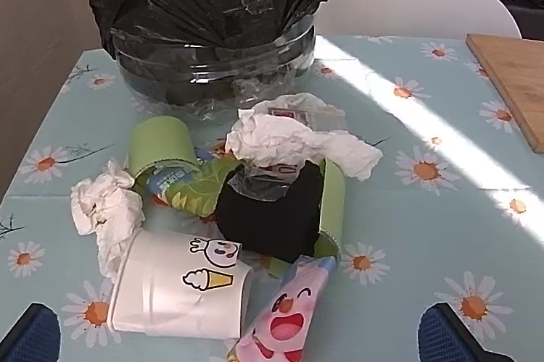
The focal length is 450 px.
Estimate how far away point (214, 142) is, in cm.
46.7
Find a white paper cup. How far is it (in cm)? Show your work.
Pixel: (179, 285)
Edges: (117, 279), (247, 292)
Apparent size = √((247 - 117)² + (292 - 279)²) = 131 px
Actual size ≈ 8.7 cm
Depth = focal length · actual size / apparent size = 450 · 8.7 / 131 = 29.9 cm
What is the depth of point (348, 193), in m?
0.41
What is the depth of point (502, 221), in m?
0.36
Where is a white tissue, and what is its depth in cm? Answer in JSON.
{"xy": [106, 206], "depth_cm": 37.5}
